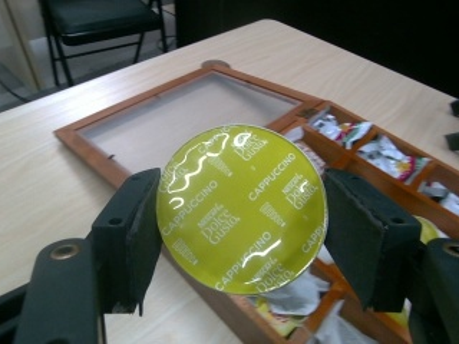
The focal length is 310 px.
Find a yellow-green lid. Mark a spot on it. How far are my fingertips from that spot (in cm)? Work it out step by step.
Where the fingertips would meet: pixel (239, 192), depth ≈ 11.4 cm
Yellow-green lid: pixel (243, 198), depth ≈ 9.1 cm
Forward = object depth − fingertip depth = 9.1 − 11.4 = -2.3 cm
Right of the fingertips ≈ -0.1 cm
Down from the fingertips ≈ 0.0 cm
Distance = √(forward² + right² + down²) = √((-2.3)² + (-0.1)² + 0.0²) = 2.3 cm
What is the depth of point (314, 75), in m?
0.52
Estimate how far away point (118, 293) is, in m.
0.07
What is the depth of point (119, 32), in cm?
117.7
